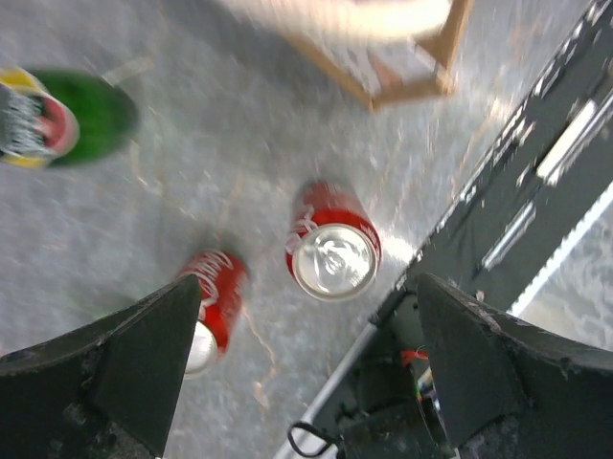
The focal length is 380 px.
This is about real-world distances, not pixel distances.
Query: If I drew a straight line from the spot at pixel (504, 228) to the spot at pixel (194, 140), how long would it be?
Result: About 29.6 centimetres, straight-line.
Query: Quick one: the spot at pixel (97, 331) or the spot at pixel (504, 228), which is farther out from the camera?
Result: I'd go with the spot at pixel (504, 228).
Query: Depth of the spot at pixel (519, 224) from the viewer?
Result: Close to 35.0 centimetres.
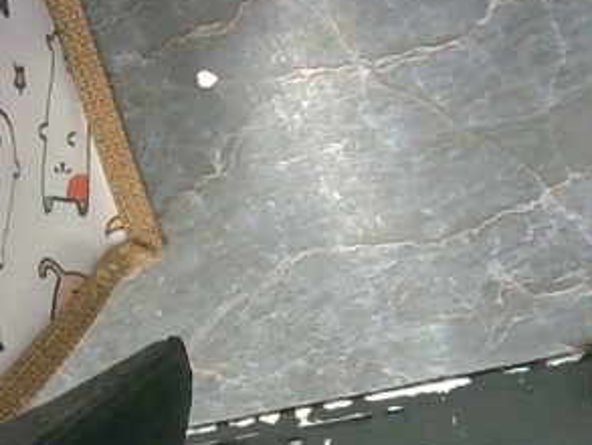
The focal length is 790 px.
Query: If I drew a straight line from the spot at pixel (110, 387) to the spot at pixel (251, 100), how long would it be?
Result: About 18.7 centimetres, straight-line.
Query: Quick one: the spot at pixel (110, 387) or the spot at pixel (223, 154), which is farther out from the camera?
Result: I'd go with the spot at pixel (223, 154).
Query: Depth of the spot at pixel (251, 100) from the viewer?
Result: Close to 29.5 centimetres.
